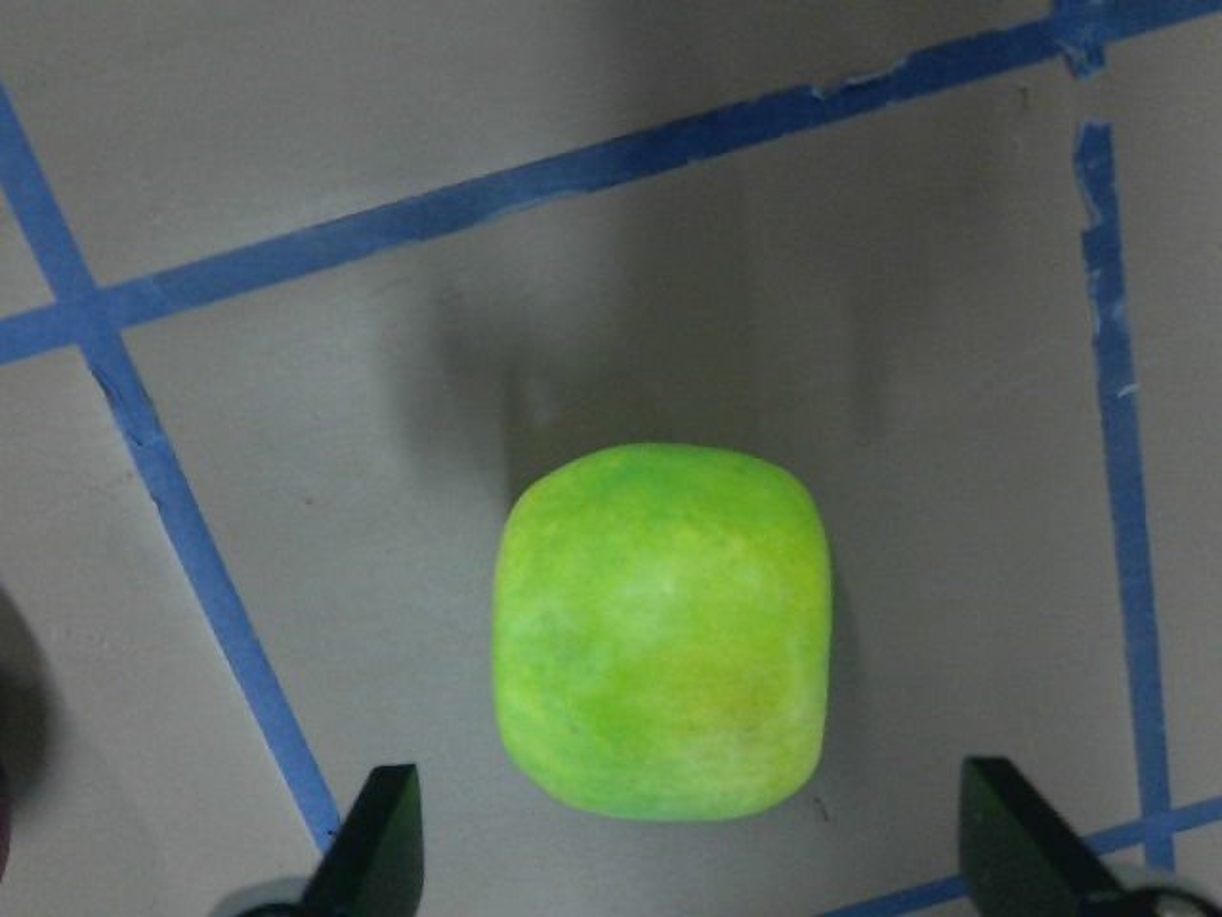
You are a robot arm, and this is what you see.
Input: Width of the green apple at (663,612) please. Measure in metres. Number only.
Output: 0.066
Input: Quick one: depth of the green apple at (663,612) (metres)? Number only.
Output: 0.164
